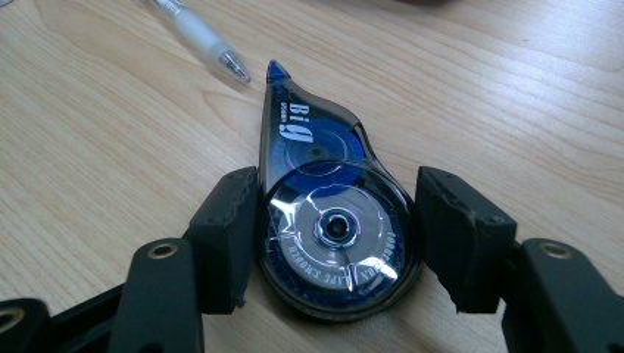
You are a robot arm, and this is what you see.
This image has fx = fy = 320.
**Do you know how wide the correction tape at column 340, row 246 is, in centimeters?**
From the image, the width of the correction tape at column 340, row 246 is estimated at 3.9 cm.

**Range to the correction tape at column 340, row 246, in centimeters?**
Relative to the camera, the correction tape at column 340, row 246 sits at a depth of 8.0 cm.

